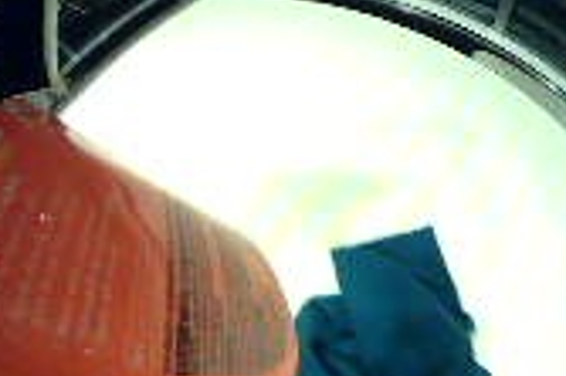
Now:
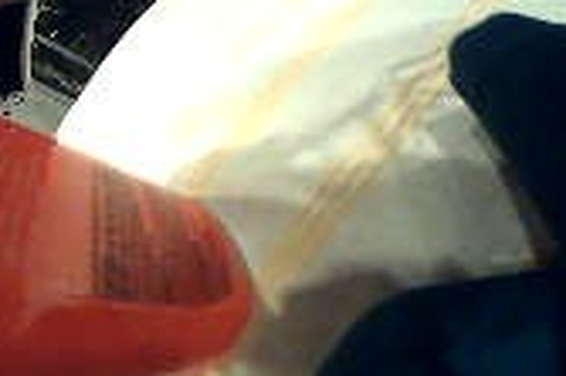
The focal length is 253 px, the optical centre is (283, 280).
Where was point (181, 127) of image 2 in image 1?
[240, 225]
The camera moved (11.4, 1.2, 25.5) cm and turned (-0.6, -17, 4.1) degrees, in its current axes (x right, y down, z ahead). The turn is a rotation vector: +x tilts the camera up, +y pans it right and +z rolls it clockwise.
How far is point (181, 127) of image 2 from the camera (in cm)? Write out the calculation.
In image 1: (240, 225)
Lens distortion: too large to triangulate
Estimated depth: about 14.9 cm
